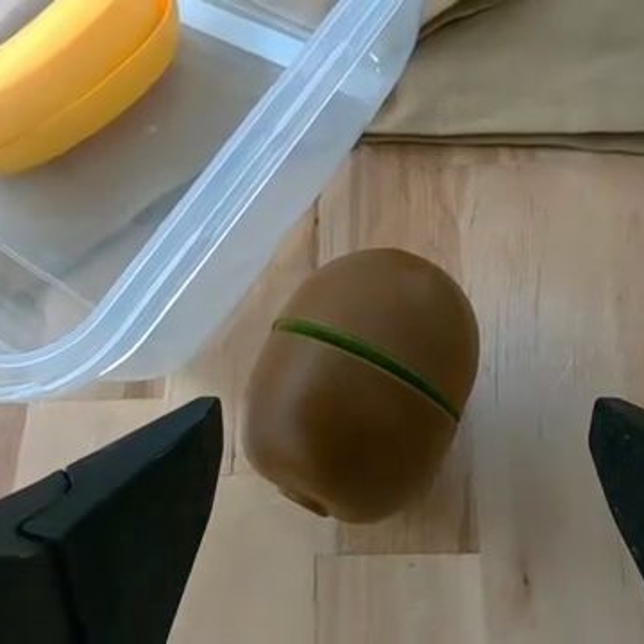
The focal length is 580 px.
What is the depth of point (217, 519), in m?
0.162
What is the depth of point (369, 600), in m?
0.152
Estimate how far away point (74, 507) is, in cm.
6.4
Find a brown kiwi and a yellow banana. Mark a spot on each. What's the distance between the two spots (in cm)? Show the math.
Brown kiwi: at (364, 385), depth ≈ 12.4 cm
Yellow banana: at (42, 81), depth ≈ 17.6 cm
Offset in the image plane ≈ 13.2 cm
Depth offset = 17.6 − 12.4 = 5.2 cm
Straight-line distance = √(offset in the image plane² + depth offset²) = √(13.2² + 5.2²) = 14.2 cm
